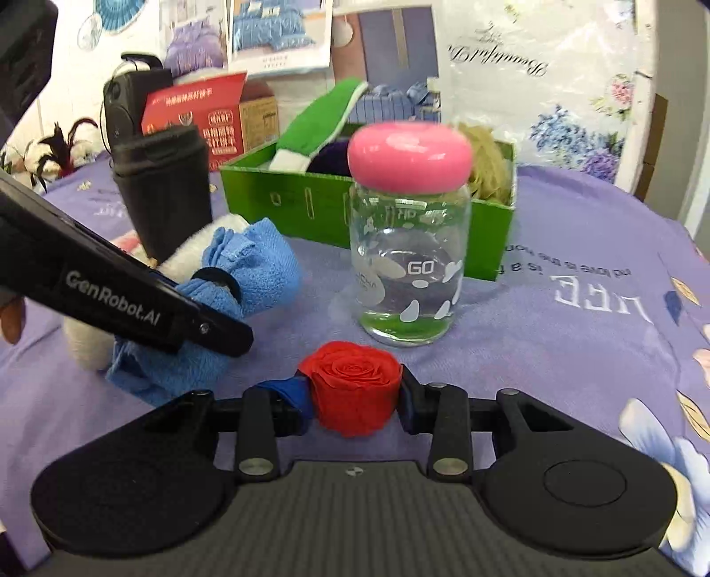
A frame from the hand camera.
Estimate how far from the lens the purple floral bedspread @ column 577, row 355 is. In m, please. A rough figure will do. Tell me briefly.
0.18 metres or so.
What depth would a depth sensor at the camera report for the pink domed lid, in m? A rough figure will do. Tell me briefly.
Roughly 0.14 metres from the viewpoint.
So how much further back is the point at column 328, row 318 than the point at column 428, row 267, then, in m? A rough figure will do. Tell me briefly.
0.05 metres, approximately.
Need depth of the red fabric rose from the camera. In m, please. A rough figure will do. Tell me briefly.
About 0.11 metres from the camera.
